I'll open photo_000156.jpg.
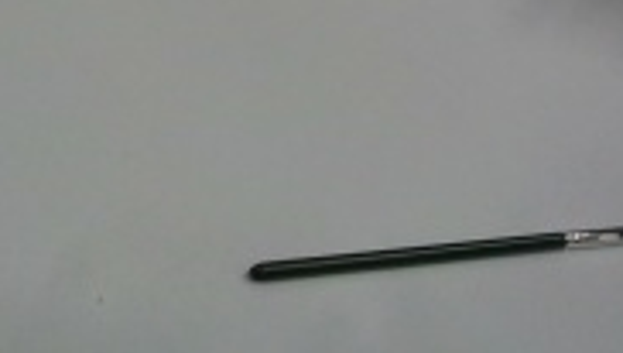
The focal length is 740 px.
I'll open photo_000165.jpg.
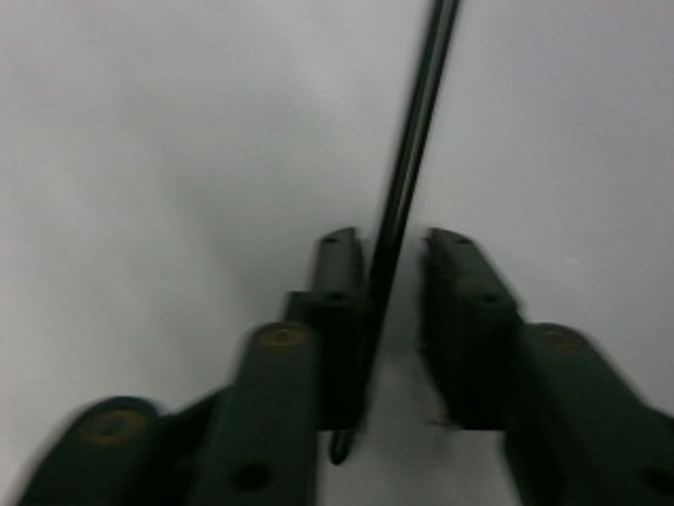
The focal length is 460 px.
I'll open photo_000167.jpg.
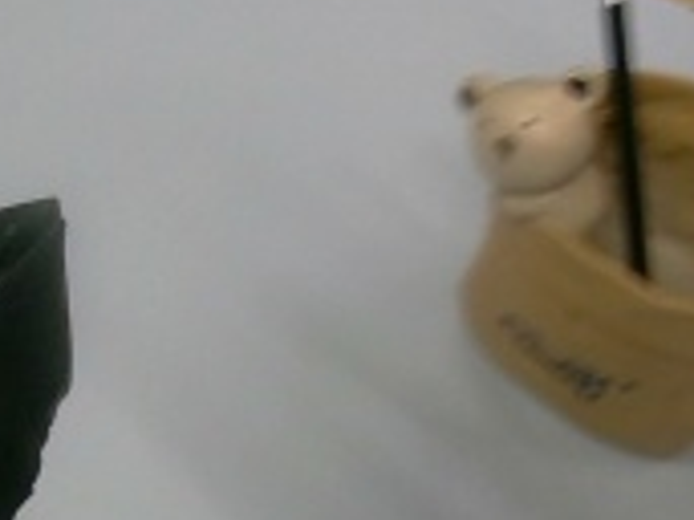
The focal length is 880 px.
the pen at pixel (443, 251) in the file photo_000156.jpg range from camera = 255mm.
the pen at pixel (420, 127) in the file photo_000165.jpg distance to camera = 98mm.
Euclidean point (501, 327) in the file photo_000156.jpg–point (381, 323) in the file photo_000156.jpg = 39mm.
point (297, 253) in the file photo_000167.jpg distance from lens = 296mm.
